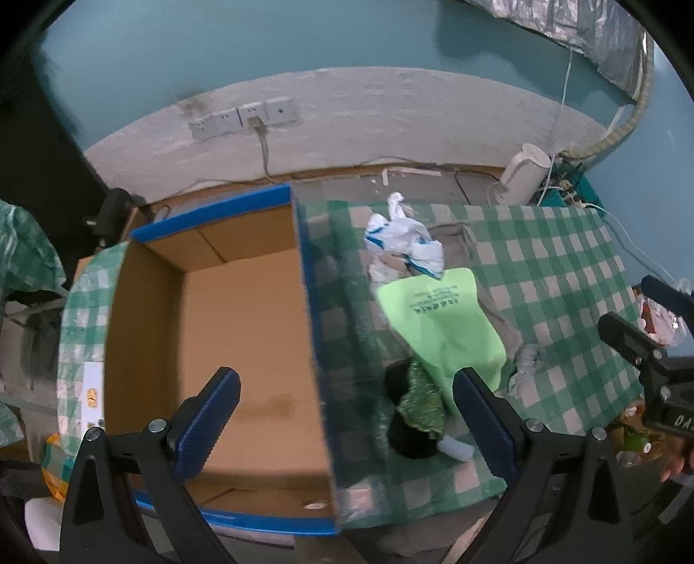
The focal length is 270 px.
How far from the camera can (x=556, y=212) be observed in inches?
14.64

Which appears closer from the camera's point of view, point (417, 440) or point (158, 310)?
point (417, 440)

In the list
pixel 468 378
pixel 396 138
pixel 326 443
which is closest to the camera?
pixel 468 378

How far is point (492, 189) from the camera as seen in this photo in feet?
2.906

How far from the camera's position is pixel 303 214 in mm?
370

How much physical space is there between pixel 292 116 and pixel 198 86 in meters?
0.317

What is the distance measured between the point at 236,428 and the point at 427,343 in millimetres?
233

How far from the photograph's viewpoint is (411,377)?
223mm

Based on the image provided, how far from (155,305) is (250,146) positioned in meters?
0.681

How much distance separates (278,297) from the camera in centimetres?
32.8

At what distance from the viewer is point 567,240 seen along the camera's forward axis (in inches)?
14.39

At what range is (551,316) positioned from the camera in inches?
12.61

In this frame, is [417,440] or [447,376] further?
[447,376]

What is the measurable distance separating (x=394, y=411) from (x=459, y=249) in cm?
20.1

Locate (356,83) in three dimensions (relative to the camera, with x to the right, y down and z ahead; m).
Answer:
(0.033, -0.596, 0.587)

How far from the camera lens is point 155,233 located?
0.266 metres

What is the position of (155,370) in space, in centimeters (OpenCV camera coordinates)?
(-24.7, 10.1, 27.1)

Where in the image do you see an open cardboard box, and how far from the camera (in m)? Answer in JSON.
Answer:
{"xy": [208, 330], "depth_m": 0.314}

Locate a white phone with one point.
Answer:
(91, 397)
